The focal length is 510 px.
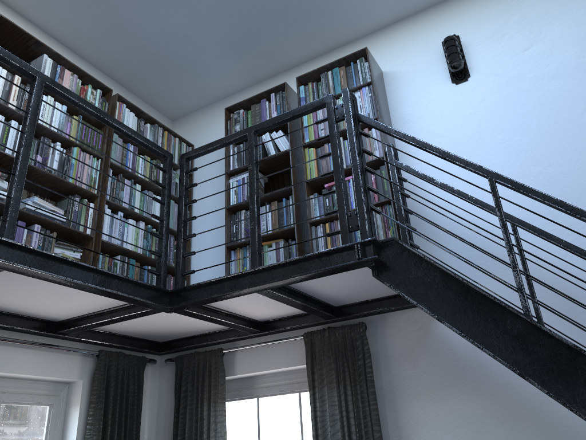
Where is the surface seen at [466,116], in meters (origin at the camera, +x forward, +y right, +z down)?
(3.19, 1.09, -0.53)

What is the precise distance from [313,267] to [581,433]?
4.75 ft

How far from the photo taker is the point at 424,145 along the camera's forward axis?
229 cm

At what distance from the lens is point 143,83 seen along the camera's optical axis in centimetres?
419

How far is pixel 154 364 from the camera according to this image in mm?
3584

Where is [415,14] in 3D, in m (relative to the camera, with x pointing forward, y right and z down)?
(3.69, 0.89, -1.35)

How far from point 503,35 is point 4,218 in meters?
3.02

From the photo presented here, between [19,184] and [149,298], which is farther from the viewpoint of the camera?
[149,298]

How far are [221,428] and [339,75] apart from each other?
96.1 inches

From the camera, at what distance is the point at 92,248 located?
3110mm

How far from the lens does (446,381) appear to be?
8.83ft

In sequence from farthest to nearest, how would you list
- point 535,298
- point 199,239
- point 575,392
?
1. point 199,239
2. point 535,298
3. point 575,392

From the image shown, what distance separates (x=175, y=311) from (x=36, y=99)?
1225mm

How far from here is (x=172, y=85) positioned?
4232mm

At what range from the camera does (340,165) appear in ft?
7.89

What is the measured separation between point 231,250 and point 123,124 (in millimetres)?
1167

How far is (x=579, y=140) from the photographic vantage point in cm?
279

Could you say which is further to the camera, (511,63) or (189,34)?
(189,34)

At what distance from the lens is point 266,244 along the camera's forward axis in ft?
10.9

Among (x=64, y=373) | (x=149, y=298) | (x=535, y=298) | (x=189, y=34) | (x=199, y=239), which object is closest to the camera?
(x=535, y=298)

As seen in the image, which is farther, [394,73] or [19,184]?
[394,73]

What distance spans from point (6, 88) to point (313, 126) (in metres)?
1.87

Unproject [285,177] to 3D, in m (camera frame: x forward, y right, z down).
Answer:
(3.74, -0.06, -0.16)
